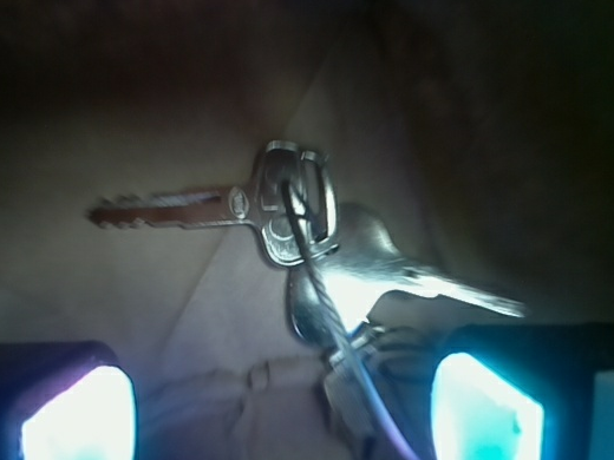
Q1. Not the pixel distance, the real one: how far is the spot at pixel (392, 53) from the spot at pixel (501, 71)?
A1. 2.8cm

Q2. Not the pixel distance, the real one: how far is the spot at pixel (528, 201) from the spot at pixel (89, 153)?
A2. 10.2cm

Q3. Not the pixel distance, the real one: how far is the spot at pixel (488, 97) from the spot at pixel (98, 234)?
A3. 9.4cm

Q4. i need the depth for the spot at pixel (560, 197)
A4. 8.9cm

